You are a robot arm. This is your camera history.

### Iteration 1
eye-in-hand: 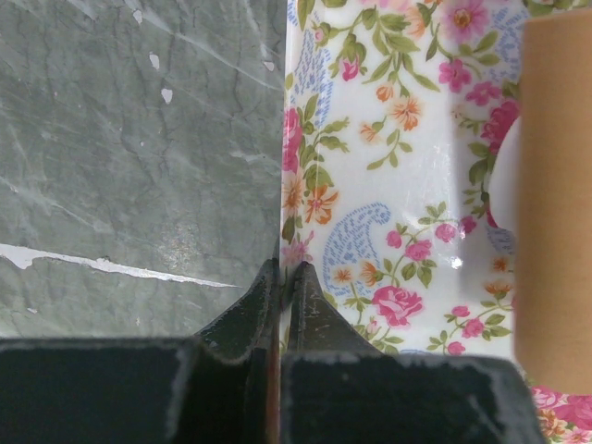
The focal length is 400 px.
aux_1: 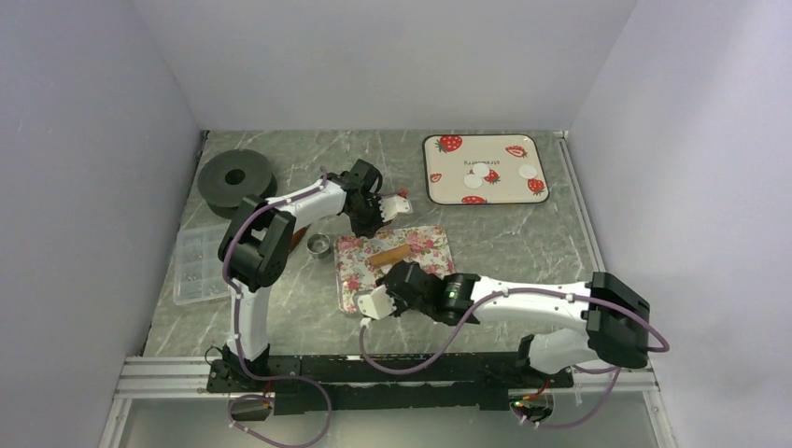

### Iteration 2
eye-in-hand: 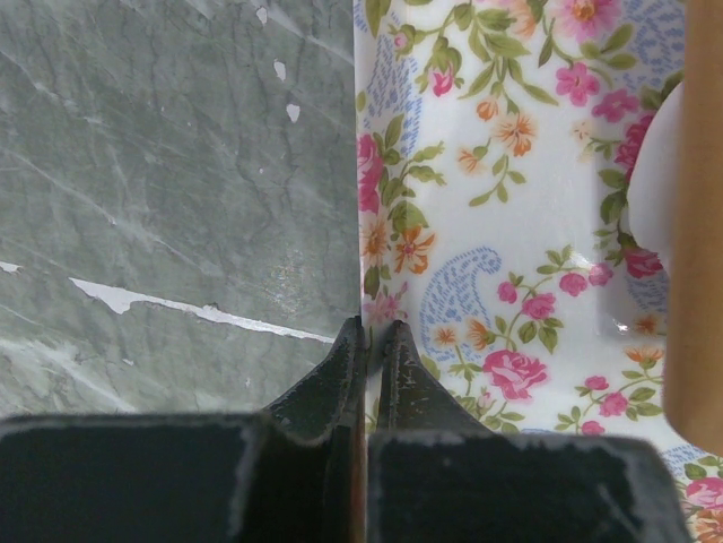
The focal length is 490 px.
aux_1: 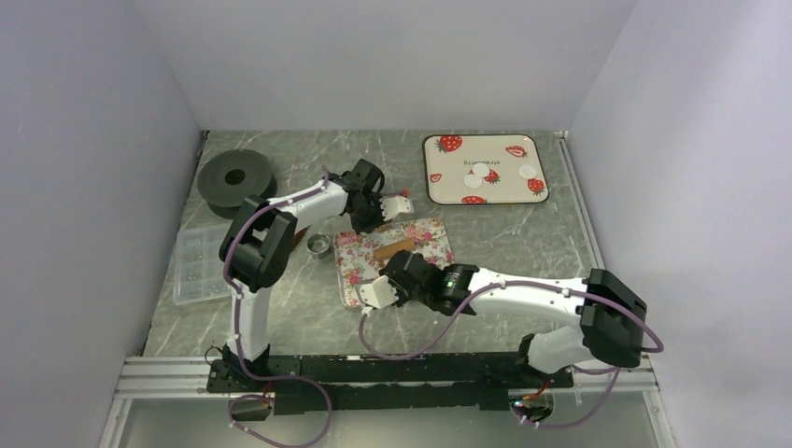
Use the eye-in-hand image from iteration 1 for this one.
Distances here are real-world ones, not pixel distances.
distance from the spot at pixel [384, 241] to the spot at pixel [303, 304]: 2.2 inches
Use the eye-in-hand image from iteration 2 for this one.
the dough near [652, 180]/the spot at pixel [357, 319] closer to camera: The dough near [652, 180]
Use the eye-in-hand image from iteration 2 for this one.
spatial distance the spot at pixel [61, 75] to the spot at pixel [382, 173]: 3.8 inches
